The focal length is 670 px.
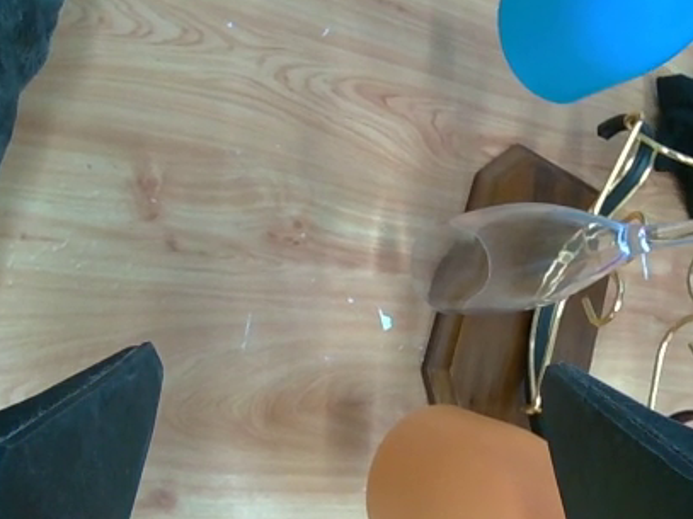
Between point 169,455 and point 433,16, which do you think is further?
point 433,16

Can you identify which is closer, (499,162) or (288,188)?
(288,188)

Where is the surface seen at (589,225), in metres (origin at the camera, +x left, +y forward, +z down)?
(-0.103, 0.281, -0.014)

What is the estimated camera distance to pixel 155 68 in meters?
0.385

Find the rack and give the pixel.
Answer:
(501,196)

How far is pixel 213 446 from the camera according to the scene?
1.234ft

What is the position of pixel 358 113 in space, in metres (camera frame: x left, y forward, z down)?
(-0.008, 0.442, -0.096)

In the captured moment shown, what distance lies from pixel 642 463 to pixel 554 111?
18.32 inches

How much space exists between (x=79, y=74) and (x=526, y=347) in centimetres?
33.6

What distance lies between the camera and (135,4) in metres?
0.383

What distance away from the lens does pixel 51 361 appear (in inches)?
13.53

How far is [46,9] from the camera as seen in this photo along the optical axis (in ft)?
0.779

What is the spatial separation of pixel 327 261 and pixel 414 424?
5.56 inches

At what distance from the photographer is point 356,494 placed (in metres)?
0.412

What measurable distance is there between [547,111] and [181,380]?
1.118 feet

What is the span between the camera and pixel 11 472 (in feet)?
0.278

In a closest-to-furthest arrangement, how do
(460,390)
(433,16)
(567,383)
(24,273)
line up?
1. (567,383)
2. (24,273)
3. (460,390)
4. (433,16)

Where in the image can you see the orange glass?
[467, 506]

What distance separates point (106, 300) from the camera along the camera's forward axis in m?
0.359
